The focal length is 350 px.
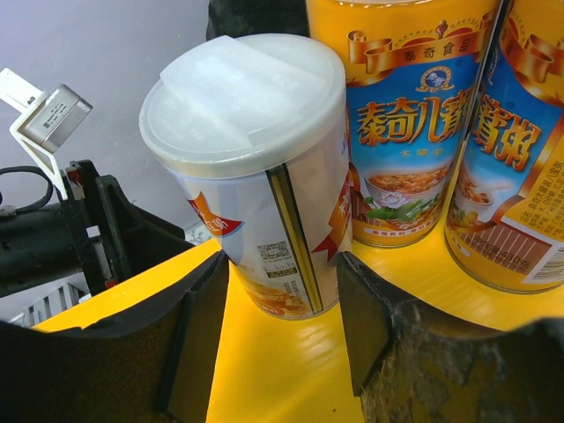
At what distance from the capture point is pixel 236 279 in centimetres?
20.2

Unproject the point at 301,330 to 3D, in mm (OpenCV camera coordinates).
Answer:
(9, 59, 178)

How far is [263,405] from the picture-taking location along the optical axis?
6.29 inches

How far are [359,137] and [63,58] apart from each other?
46.2 centimetres

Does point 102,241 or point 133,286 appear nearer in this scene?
point 133,286

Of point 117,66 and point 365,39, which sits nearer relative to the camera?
point 365,39

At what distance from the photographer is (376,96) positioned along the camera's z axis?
0.121 meters

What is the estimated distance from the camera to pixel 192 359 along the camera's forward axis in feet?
0.294

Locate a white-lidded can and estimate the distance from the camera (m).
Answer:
(251, 168), 0.095 m

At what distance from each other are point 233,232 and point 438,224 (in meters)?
0.132

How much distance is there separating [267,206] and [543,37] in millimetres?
88

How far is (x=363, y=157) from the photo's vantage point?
14.8cm

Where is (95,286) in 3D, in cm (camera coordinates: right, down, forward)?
(-13.8, 5.2, 25.0)

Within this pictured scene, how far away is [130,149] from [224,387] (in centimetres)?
49.2

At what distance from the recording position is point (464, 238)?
6.53 inches

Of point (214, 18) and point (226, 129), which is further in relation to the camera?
point (214, 18)

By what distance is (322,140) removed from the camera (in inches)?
4.00

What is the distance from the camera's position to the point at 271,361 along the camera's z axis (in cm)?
17.1
